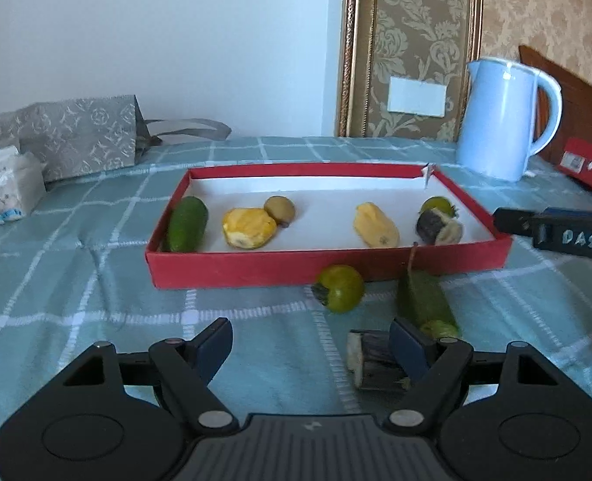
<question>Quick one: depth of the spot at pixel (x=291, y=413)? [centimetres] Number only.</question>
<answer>15.5</answer>
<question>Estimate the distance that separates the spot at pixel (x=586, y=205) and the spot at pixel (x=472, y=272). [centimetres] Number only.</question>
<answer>47.6</answer>
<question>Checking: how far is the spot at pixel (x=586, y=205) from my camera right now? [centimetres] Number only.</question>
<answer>45.9</answer>
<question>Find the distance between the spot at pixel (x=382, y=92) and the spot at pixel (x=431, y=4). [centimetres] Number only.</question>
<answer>28.8</answer>
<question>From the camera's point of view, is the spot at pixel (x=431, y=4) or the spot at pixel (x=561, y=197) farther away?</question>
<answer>spot at pixel (x=431, y=4)</answer>
